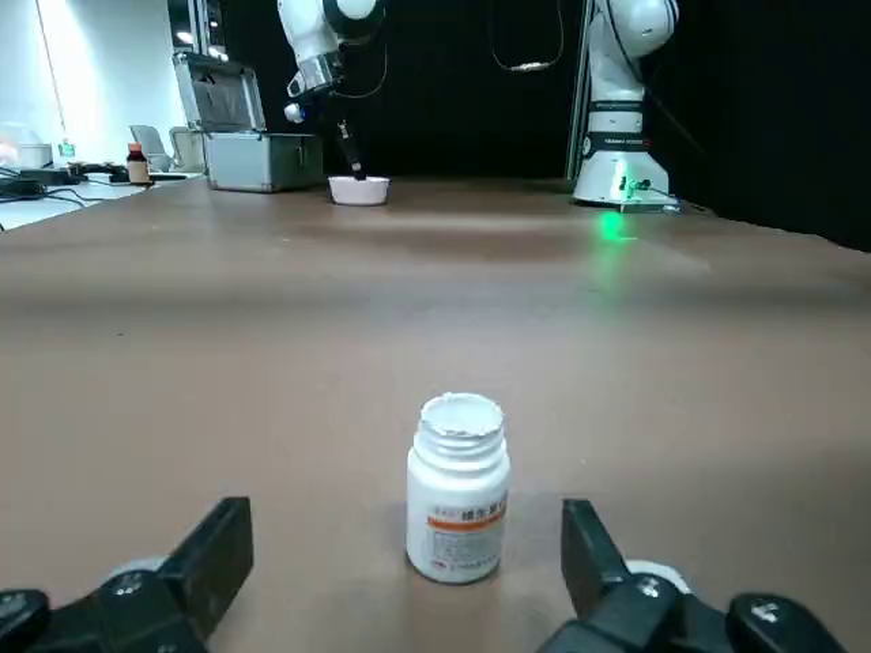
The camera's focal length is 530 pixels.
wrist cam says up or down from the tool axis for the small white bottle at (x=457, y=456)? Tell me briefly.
Direction: up.
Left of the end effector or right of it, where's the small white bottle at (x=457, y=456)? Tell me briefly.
Going by the photo, right.
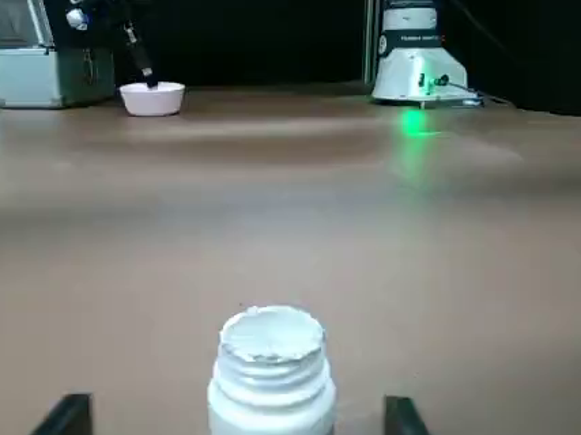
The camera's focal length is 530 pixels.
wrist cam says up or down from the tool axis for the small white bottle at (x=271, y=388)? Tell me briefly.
Direction: up.
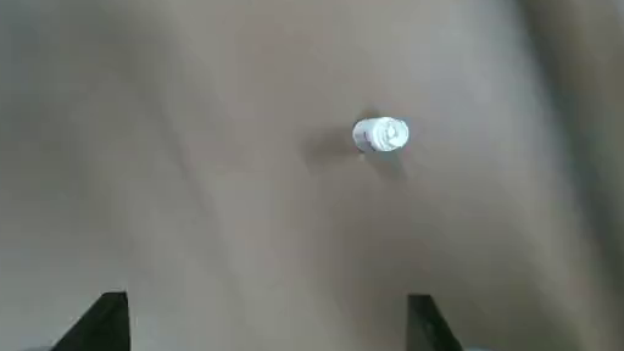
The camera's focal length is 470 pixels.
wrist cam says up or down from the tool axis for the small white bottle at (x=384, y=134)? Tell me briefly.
Direction: up.
